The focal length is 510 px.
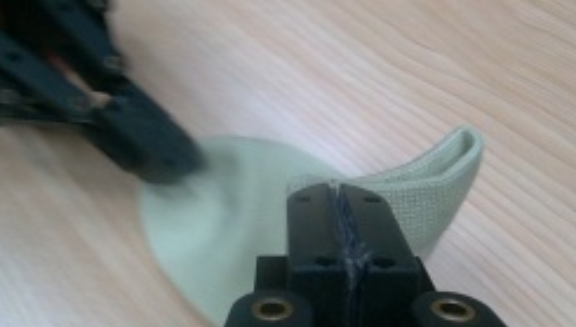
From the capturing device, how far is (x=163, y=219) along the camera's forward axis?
194 mm

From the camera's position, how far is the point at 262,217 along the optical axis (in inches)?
7.55

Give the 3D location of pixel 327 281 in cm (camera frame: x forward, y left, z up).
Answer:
(7.9, -0.6, -1.8)

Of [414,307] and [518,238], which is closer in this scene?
[414,307]

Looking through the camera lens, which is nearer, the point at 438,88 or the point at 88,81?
the point at 88,81

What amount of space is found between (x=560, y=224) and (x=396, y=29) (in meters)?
0.120

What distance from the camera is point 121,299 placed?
18.0 centimetres

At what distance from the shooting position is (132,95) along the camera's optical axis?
188mm

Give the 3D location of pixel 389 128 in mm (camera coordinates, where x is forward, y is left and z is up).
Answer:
(225, -44, 15)

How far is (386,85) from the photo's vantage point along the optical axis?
9.37 inches

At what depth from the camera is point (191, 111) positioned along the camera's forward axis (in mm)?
227

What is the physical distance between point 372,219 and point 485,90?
6.56 inches

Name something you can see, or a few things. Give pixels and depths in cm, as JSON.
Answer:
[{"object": "ribbed cuff", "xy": [419, 189], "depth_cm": 15.5}]

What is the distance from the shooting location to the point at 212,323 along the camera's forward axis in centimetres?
17.5

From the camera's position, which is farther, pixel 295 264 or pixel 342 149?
pixel 342 149

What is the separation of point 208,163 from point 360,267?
5.30 inches

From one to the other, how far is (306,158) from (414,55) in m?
0.080

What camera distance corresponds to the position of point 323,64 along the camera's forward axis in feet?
0.802
